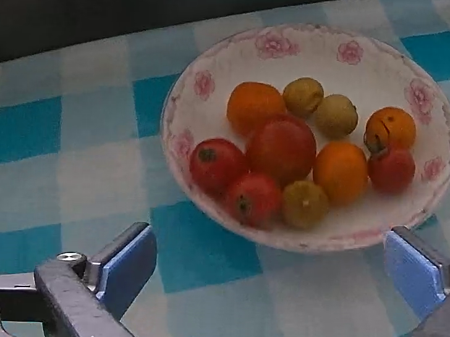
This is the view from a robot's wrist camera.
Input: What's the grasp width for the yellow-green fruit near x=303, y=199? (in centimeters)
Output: 2.5 cm
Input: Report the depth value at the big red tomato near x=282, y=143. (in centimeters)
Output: 24.9 cm
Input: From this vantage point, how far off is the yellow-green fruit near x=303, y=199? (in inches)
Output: 9.4 in
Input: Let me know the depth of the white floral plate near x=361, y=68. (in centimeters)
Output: 32.8 cm
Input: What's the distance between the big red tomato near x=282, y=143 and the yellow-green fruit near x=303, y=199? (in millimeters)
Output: 32 mm
